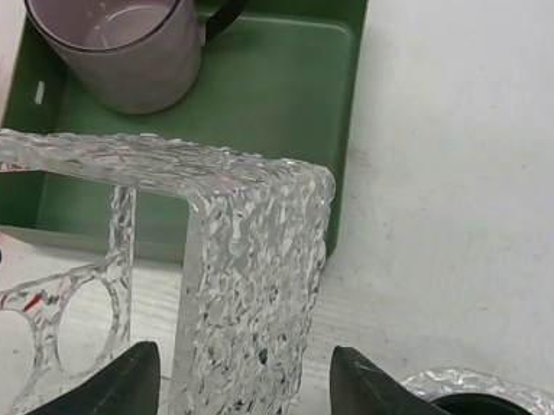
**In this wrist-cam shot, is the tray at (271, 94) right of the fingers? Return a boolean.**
True

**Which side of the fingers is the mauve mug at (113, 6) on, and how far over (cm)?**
9.0 centimeters to the left.

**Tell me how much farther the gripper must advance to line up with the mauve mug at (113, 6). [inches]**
11.9 inches from the fingertips.

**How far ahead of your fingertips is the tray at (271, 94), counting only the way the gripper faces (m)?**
That'd be 0.258 meters.

